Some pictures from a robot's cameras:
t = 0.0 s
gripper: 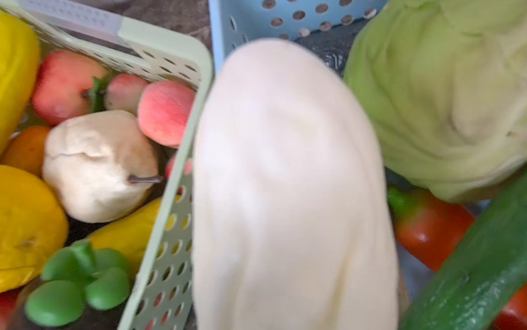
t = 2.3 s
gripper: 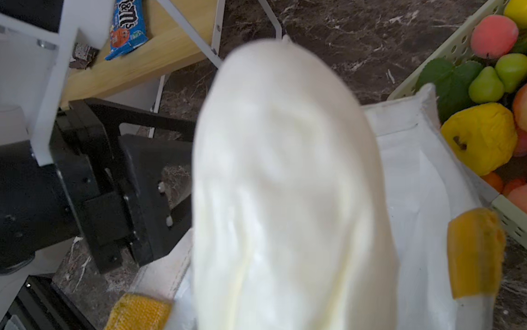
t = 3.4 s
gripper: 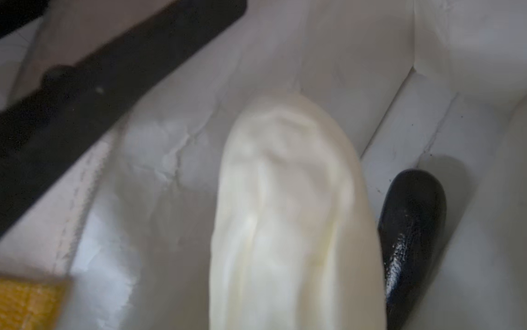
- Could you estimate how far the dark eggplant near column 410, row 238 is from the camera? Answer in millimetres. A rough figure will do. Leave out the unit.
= 195
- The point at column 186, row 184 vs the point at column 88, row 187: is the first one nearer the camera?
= No
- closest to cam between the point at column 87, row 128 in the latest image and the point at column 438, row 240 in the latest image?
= point at column 87, row 128 in the latest image
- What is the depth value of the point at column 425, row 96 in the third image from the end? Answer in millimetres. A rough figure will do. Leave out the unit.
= 112
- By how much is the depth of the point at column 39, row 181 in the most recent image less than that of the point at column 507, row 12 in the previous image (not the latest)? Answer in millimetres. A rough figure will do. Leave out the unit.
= 238
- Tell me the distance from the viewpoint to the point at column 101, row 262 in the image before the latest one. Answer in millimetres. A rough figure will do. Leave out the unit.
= 169
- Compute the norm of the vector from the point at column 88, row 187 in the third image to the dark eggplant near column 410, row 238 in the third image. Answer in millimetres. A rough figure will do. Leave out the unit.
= 182
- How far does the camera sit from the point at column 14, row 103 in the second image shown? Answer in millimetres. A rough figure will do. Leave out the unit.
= 160
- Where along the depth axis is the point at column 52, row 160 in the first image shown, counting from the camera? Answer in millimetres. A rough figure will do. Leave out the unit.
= 208
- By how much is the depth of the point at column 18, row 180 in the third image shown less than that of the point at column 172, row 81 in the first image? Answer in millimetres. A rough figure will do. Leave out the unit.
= 137
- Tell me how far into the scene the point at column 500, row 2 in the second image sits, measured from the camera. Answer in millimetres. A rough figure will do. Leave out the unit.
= 319
